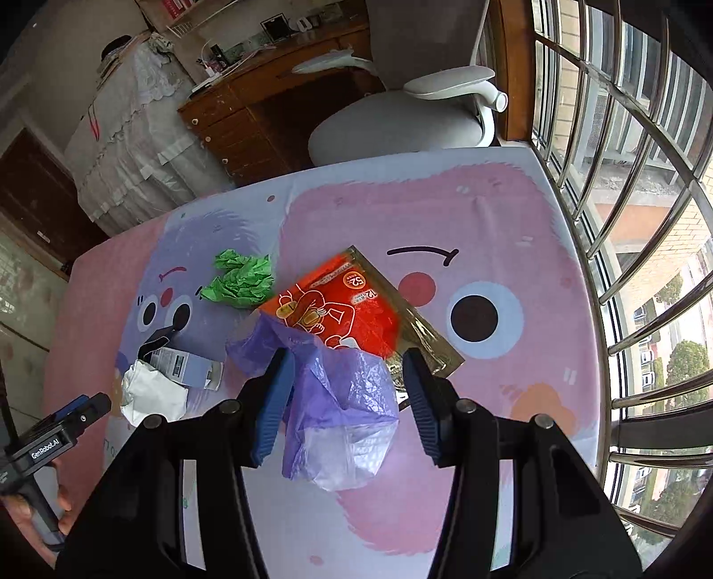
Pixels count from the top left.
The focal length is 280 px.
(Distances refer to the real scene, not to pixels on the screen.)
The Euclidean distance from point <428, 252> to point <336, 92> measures 1048 mm.
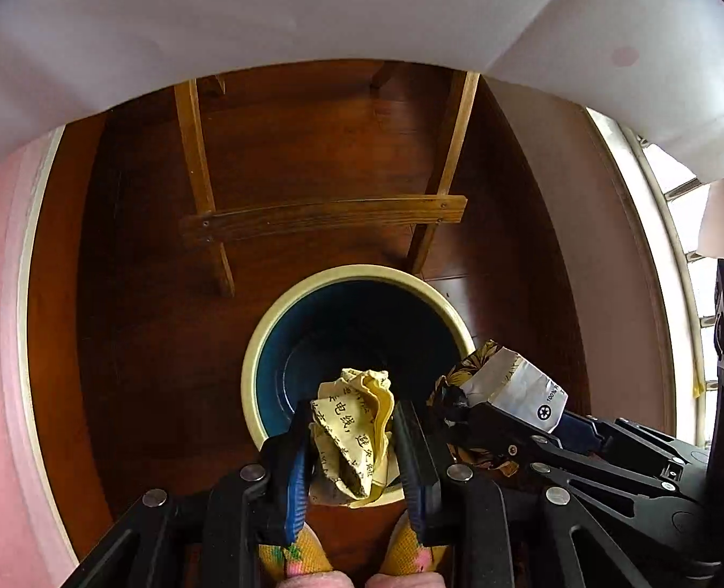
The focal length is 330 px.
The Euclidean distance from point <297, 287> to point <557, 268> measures 598 mm.
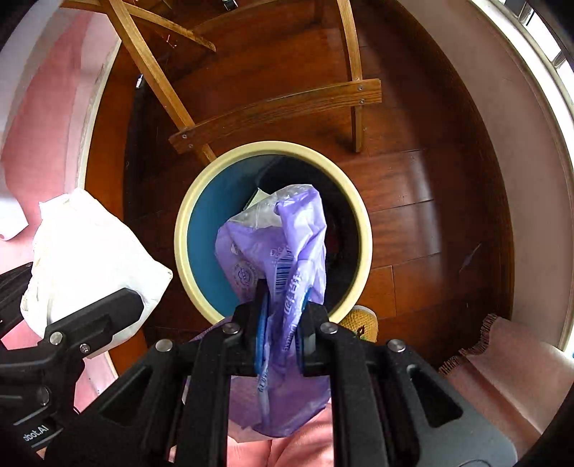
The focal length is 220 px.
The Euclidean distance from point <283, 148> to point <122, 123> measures 517 mm.
